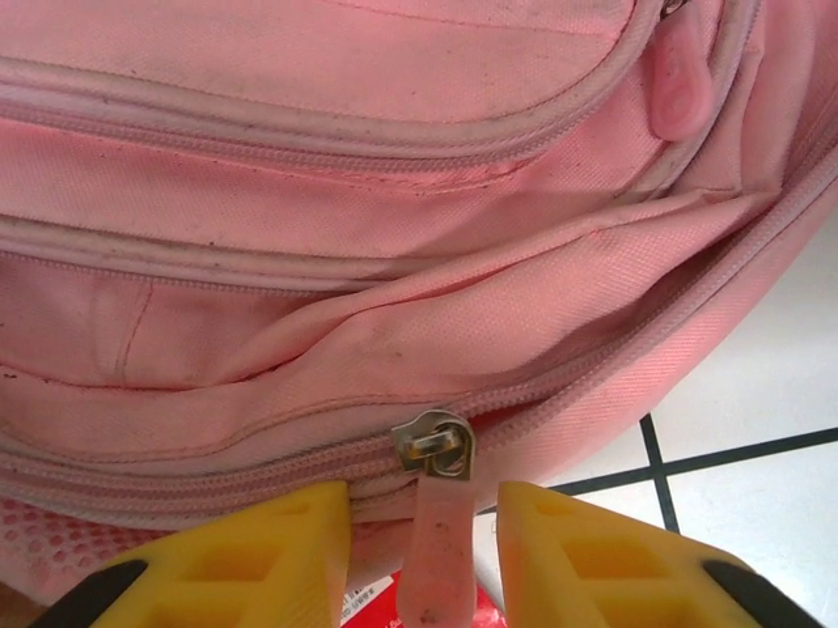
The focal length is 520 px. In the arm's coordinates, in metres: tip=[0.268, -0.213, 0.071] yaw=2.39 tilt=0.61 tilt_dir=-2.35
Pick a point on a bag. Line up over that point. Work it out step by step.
Bag: pixel (301, 225)
Spot straight below the gripper: (424, 505)
Gap right in the picture ≈ -0.026 m
Gap up in the picture ≈ 0.056 m
Picture right, in the arm's axes = (cos(yaw), sin(yaw)) = (cos(2.39), sin(2.39)) = (-0.731, 0.683)
Picture up, in the arm's axes = (-sin(yaw), cos(yaw)) = (-0.683, -0.731)
Move = gap right × picture right + gap up × picture up = -0.026 × (-0.731, 0.683) + 0.056 × (-0.683, -0.731) = (-0.019, -0.059) m
New position = tip + move = (0.268, -0.213) + (-0.019, -0.059) = (0.249, -0.272) m
Distance to move = √((-0.019)² + (-0.059)²) = 0.062 m
Already lined up (within 0.02 m)? 0.062 ≥ 0.02, so no
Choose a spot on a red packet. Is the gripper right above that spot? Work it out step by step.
Red packet: pixel (368, 607)
Spot straight below the gripper: (424, 505)
Gap right in the picture ≈ -0.015 m
Gap up in the picture ≈ -0.040 m
Picture right, in the arm's axes = (cos(yaw), sin(yaw)) = (cos(2.39), sin(2.39)) = (-0.731, 0.683)
Picture up, in the arm's axes = (-sin(yaw), cos(yaw)) = (-0.683, -0.731)
Move = gap right × picture right + gap up × picture up = -0.015 × (-0.731, 0.683) + (-0.040) × (-0.683, -0.731) = (0.038, 0.019) m
New position = tip + move = (0.268, -0.213) + (0.038, 0.019) = (0.306, -0.194) m
Distance to move = √(0.038² + 0.019²) = 0.042 m
Lined up (within 0.02 m)? 0.042 ≥ 0.02, so no
